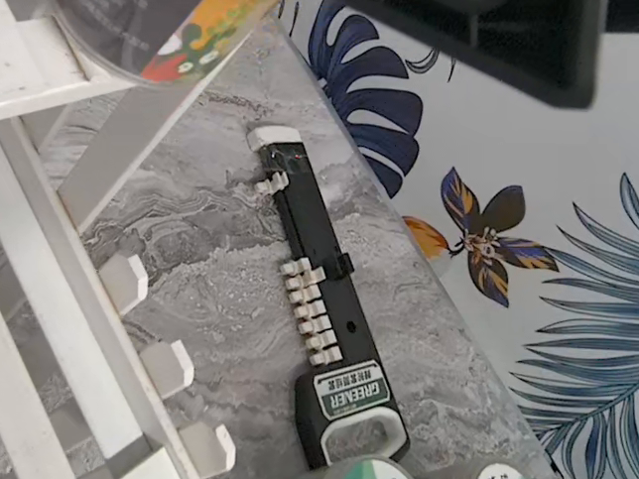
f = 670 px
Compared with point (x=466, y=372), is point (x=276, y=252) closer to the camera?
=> Yep.
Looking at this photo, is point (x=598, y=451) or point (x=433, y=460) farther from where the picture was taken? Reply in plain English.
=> Point (x=598, y=451), by depth.
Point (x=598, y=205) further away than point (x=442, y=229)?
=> Nope.
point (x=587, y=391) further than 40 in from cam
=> Nope.
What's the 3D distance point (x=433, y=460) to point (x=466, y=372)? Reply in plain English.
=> They're about 3.9 in apart.
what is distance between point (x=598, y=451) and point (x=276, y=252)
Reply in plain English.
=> ~15.1 in
